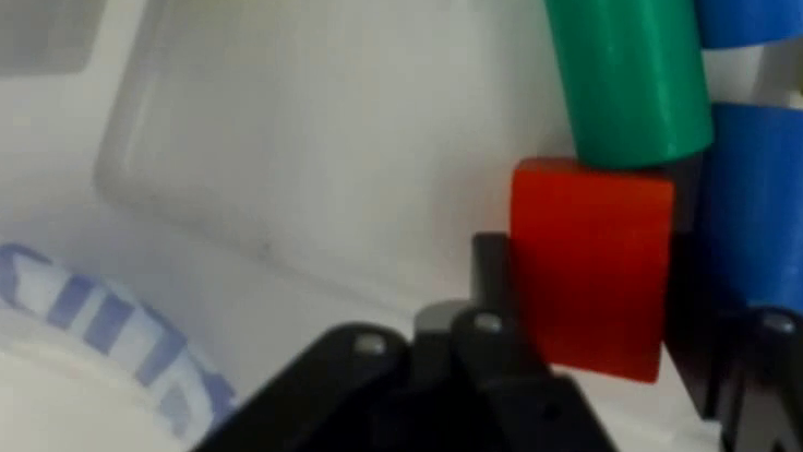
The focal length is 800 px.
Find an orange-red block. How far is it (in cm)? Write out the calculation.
Position in the image: (589, 273)
Edge pixels: (578, 368), (595, 169)
Apparent span = √((595 − 578)² + (368 − 169)²) = 200 px
Real span ≈ 4.2 cm
Depth = focal length × real span ÷ apparent span = 800 × 4.2 ÷ 200 = 16.8 cm
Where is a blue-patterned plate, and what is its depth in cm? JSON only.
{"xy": [138, 349], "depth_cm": 16.4}
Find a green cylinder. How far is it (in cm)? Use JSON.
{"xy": [623, 9], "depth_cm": 15.9}
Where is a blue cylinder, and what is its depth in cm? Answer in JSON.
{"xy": [776, 205], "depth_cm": 16.6}
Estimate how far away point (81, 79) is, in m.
0.19
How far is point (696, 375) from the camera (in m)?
0.14
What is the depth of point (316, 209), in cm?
19.4
